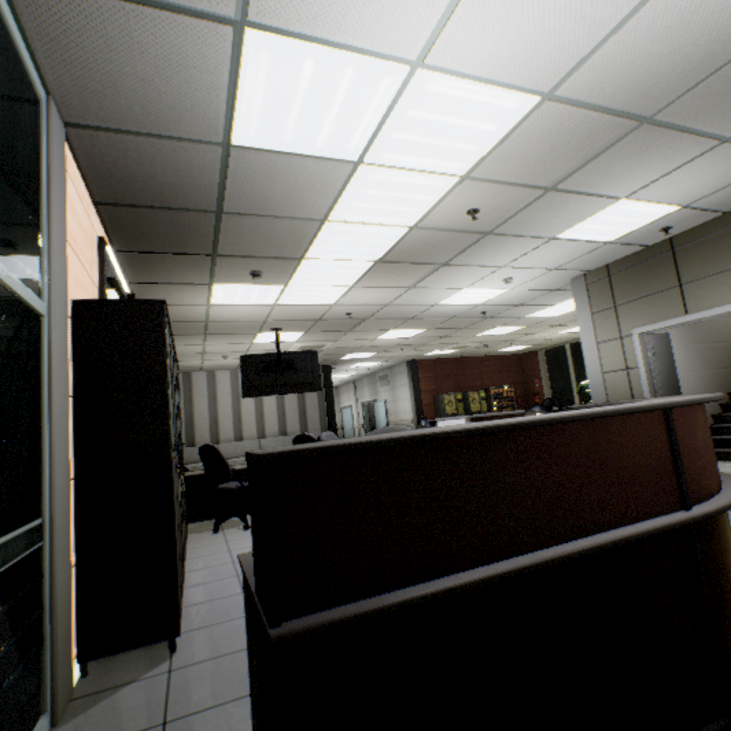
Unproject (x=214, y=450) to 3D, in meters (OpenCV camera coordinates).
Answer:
(-2.01, 1.14, 5.94)

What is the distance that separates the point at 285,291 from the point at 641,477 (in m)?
5.56

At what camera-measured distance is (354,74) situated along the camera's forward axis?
2583mm

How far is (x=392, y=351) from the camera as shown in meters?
13.4

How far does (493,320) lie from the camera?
33.7ft

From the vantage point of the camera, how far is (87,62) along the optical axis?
2.33 meters

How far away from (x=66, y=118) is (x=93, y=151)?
0.33m

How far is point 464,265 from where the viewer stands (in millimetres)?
6216

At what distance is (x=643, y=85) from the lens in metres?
2.91

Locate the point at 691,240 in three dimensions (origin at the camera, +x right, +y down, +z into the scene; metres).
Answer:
(4.28, -1.63, 5.63)

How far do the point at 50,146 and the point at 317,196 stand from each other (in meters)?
1.98

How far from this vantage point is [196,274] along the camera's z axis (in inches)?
217

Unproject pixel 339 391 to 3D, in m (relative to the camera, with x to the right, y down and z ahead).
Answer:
(-1.36, 1.39, 23.60)

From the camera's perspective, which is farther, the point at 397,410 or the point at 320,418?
the point at 397,410

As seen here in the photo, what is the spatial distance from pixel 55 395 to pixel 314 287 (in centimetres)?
441

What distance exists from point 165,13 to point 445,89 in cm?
162

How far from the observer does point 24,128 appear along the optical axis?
223cm

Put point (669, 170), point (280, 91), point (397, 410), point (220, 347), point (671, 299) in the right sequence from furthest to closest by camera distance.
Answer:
point (397, 410), point (220, 347), point (671, 299), point (669, 170), point (280, 91)

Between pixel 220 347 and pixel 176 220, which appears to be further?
pixel 220 347

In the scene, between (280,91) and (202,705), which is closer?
(202,705)

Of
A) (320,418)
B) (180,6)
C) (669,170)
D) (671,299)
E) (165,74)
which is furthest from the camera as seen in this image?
(320,418)

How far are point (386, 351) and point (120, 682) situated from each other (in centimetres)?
1127

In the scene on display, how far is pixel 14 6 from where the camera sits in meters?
2.02
